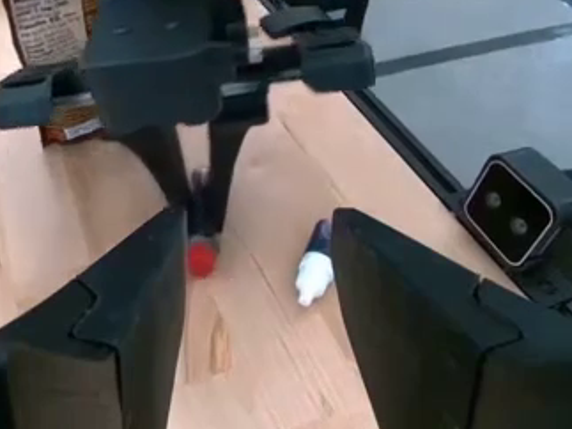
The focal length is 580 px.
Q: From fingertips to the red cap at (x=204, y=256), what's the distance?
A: 19.2 centimetres
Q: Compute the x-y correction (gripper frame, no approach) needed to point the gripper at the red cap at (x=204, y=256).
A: 1.4 centimetres left; 10.3 centimetres down
